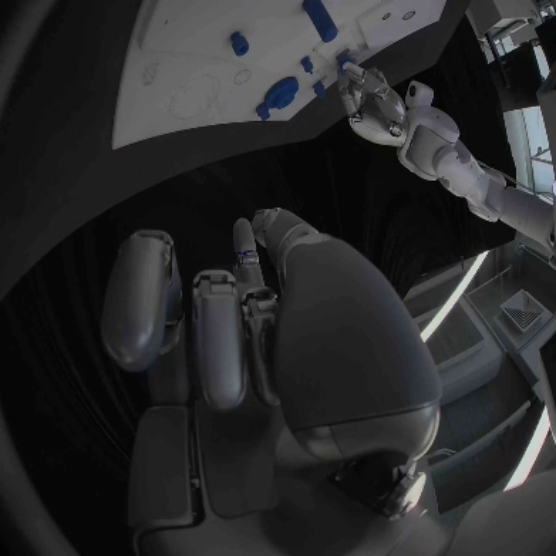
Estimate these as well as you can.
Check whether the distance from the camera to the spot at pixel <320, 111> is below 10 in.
No.
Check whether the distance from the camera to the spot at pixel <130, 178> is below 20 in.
Yes.
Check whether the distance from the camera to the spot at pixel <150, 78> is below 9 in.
Yes.
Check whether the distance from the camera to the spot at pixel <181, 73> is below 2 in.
No.
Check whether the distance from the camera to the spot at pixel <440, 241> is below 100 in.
Yes.
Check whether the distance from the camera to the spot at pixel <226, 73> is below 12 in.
Yes.
